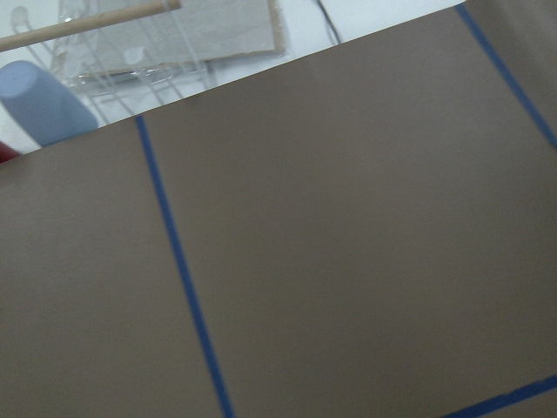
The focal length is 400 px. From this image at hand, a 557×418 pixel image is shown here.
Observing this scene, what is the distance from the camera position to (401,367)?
36.4 centimetres

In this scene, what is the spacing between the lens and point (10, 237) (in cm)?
43.8

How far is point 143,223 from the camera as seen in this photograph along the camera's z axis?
42.8 cm

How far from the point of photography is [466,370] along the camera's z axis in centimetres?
35.8

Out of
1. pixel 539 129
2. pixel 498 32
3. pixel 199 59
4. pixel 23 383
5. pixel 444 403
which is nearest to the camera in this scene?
pixel 444 403

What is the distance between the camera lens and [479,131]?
0.422 m

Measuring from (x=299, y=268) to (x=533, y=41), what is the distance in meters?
0.364

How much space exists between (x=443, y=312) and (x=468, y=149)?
169 mm

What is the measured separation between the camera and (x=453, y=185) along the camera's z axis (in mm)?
408

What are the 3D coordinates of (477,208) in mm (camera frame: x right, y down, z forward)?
(195, -3, 399)

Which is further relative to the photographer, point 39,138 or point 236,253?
point 39,138

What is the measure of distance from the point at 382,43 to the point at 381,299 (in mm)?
291

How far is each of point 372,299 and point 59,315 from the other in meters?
0.312

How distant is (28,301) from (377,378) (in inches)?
13.94

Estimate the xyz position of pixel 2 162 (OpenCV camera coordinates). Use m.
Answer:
(-0.330, -0.058, 0.481)

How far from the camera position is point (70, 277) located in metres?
0.418

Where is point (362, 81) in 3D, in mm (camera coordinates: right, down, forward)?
(94, -146, 454)

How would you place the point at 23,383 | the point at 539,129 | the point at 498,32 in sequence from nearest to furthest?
1. the point at 23,383
2. the point at 539,129
3. the point at 498,32

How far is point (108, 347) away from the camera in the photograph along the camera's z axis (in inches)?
15.49

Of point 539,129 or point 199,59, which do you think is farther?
point 199,59

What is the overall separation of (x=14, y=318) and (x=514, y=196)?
1.698ft

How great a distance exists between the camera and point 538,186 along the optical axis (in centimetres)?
39.9

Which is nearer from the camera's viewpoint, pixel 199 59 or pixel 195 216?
pixel 195 216
